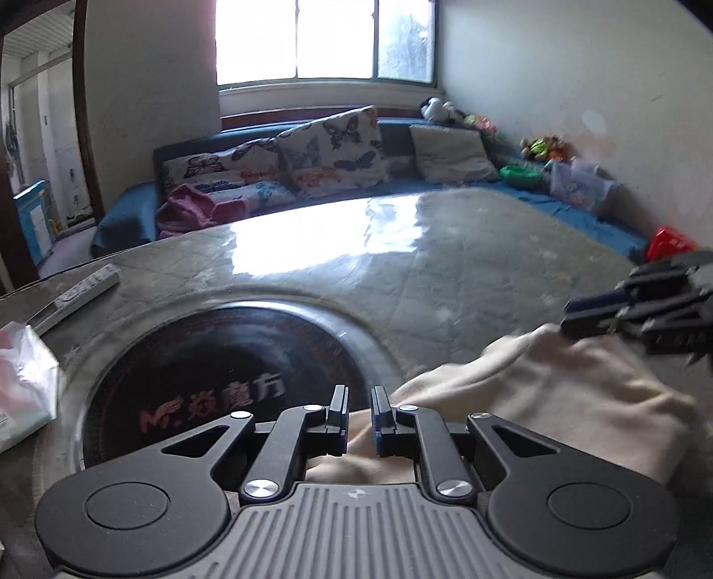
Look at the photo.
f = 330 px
the depth at the surface at (135,135), in m? Round it. Return JSON. Answer: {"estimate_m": 1.3}
In terms of depth, which comes first from the camera: the surface at (94,395) or the surface at (397,161)? Return JSON. Answer: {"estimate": "surface at (94,395)"}
depth check: the surface at (487,71) vs the surface at (177,129), which is farther
Return JSON. Answer: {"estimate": "surface at (487,71)"}
How far back from the lens is the surface at (288,212), in m? Round it. Return JSON. Answer: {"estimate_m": 0.5}
Under 0.1m from the camera, the surface at (564,406)? Return JSON. Answer: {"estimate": false}
